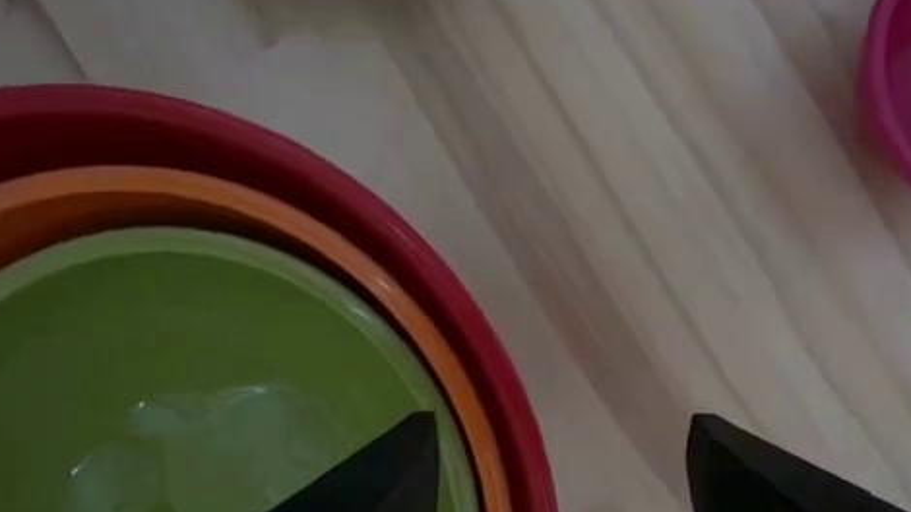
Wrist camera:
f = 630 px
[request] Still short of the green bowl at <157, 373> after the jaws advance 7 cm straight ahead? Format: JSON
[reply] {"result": true}
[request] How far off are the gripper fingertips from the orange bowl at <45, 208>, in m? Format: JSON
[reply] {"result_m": 0.17}
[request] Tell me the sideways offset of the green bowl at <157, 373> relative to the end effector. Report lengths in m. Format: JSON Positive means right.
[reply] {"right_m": -0.13}
